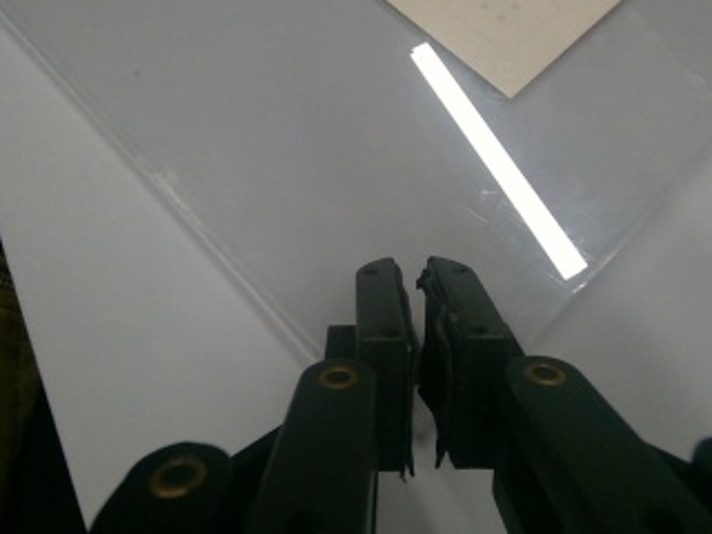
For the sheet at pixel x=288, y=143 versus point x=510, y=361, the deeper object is the sheet at pixel x=288, y=143.
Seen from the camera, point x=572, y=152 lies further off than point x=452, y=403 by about 2 inches.
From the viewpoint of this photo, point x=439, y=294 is 4 inches away.
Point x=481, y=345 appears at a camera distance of 3 inches.
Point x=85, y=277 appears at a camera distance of 5 inches.
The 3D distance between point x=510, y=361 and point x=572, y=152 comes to 3 inches.
